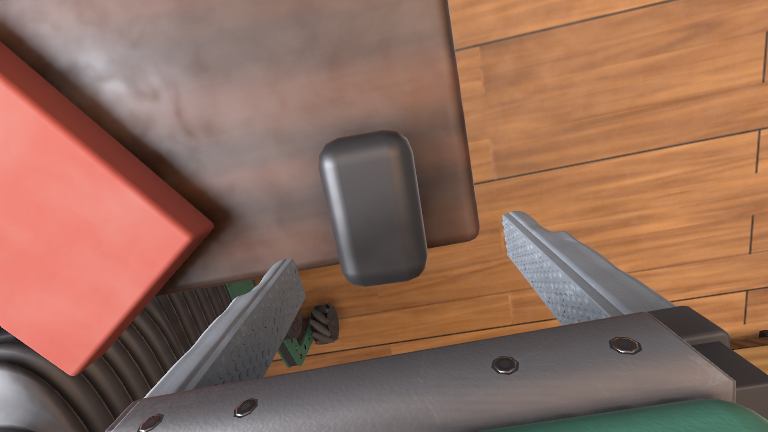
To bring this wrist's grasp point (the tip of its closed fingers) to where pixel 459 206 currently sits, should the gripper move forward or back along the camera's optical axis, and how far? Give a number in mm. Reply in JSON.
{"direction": "forward", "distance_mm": 56}

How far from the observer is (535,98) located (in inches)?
36.46

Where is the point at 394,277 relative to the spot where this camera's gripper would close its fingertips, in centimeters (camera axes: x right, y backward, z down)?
(-0.1, -3.7, 1.7)

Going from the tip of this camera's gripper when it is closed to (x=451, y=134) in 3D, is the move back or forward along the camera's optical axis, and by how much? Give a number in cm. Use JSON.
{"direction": "forward", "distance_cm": 4.3}

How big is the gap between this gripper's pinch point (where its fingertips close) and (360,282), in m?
0.051

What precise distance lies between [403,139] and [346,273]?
0.092m

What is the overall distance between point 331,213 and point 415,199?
0.173 feet

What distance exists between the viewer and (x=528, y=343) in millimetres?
67

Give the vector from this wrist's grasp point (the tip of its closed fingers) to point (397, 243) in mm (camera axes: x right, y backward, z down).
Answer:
(0, -29, -5)

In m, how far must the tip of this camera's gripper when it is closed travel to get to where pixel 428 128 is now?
0.092

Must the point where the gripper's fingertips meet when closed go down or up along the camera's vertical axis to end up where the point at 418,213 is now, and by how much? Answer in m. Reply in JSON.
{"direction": "up", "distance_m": 0.023}

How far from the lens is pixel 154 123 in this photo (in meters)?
0.235

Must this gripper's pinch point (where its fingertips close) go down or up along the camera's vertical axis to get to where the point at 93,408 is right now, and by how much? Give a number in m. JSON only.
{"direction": "down", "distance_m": 0.205}

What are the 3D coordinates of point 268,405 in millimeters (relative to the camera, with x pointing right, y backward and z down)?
(-22, -67, 37)

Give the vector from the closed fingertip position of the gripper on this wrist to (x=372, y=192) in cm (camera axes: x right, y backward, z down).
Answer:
(-1.5, -2.1, -3.6)

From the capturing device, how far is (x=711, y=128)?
0.925 metres

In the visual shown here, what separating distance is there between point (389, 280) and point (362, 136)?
0.092m

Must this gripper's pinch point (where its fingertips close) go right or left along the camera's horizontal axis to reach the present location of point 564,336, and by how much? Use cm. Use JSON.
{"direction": "right", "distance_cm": 2.6}

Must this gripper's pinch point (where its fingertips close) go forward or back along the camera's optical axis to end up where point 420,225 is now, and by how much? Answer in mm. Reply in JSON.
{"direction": "forward", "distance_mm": 33}

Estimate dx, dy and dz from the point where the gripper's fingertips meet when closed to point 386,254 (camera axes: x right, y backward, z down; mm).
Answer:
(-7, -31, 2)
